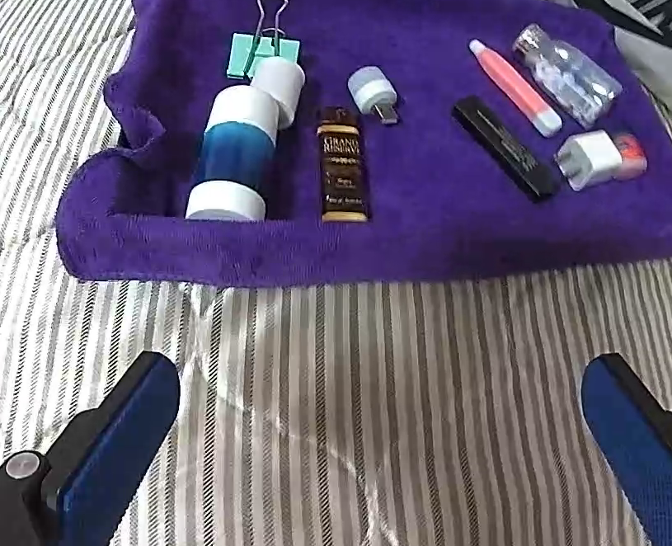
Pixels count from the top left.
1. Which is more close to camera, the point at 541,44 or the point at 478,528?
the point at 478,528
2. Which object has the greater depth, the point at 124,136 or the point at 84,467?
the point at 124,136
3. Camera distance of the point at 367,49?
12.1 inches
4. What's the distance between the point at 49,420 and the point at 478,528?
7.5 inches
